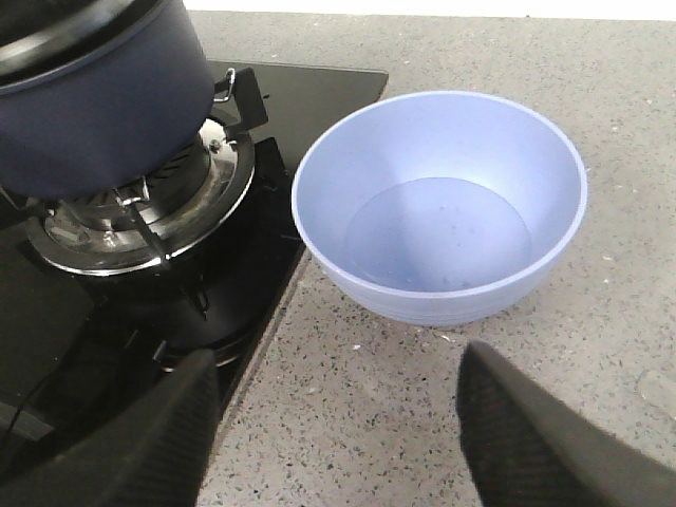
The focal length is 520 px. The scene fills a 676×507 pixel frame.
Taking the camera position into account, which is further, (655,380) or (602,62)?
(602,62)

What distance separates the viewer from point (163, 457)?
8.1 centimetres

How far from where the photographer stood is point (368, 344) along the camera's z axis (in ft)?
0.962

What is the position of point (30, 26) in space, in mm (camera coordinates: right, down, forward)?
(-148, -102, 247)

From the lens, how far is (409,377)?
10.91 inches

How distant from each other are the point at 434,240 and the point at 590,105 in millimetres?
177

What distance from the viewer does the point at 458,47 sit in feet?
1.530

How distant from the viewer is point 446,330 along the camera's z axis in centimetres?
29.1

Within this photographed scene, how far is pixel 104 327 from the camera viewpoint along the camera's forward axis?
12.76 inches

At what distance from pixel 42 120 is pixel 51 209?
136mm

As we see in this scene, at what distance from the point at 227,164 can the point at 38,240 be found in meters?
0.142

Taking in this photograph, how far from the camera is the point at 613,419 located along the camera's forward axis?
0.248m

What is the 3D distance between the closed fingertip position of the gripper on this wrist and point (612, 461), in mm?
59

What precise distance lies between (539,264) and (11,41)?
261mm

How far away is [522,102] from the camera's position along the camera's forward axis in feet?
1.326

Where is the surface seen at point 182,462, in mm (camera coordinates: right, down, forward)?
(-27, 38, 89)

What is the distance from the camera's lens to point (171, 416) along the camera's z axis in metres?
0.085

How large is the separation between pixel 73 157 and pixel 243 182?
120mm

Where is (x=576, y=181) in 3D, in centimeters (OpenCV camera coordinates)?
(11.4, -3.0, 25.3)

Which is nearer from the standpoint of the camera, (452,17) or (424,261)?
(424,261)

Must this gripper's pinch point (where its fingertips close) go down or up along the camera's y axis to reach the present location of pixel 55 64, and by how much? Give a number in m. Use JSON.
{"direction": "up", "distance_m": 0.117}

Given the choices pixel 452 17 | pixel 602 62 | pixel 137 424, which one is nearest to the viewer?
pixel 137 424

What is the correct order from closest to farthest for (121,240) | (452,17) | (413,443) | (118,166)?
(413,443) → (118,166) → (121,240) → (452,17)

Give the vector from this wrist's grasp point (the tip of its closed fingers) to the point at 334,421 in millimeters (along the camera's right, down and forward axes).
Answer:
(-5, 61, 151)

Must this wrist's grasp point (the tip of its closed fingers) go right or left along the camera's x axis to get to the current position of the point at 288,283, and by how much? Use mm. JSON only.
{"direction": "left", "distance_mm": 35}

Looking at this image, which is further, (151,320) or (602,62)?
(602,62)

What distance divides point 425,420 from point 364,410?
31 mm
